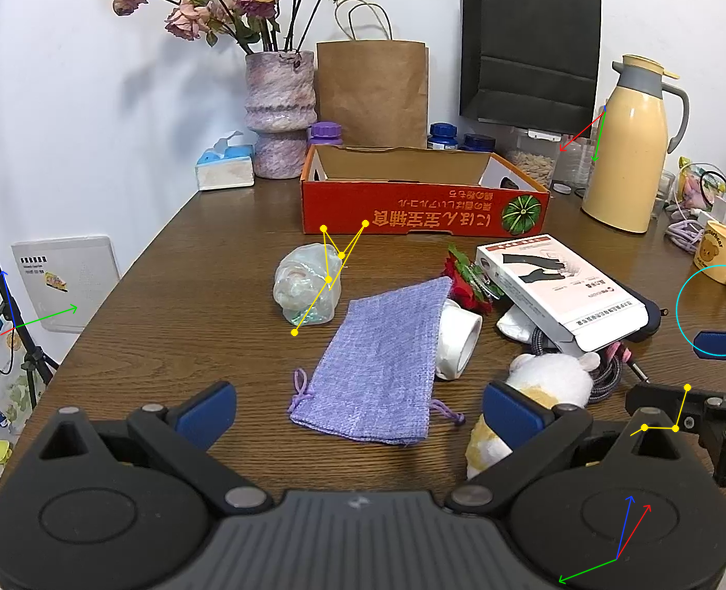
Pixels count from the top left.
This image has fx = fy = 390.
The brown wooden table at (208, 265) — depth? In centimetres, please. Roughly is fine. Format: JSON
{"result_cm": 42}
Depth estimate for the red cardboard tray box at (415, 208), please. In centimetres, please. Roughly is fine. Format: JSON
{"result_cm": 46}
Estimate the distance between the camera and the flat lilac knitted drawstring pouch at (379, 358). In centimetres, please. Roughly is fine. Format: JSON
{"result_cm": 28}
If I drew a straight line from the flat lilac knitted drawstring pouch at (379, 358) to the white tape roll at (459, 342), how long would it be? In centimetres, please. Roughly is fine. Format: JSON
{"result_cm": 6}
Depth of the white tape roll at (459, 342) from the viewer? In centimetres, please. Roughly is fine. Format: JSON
{"result_cm": 25}
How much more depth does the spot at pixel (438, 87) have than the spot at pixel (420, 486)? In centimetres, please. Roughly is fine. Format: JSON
{"result_cm": 50}
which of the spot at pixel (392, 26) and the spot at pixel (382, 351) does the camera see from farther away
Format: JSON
{"result": "spot at pixel (392, 26)"}
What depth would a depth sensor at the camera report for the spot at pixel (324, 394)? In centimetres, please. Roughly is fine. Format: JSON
{"result_cm": 25}
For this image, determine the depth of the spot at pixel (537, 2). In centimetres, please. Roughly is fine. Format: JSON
{"result_cm": 51}
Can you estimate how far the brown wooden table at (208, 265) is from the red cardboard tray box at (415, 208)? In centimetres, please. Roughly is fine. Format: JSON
{"result_cm": 26}
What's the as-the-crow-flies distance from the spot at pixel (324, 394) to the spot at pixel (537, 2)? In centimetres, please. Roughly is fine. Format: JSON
{"result_cm": 74}
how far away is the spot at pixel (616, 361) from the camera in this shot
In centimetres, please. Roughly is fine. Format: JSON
{"result_cm": 27}
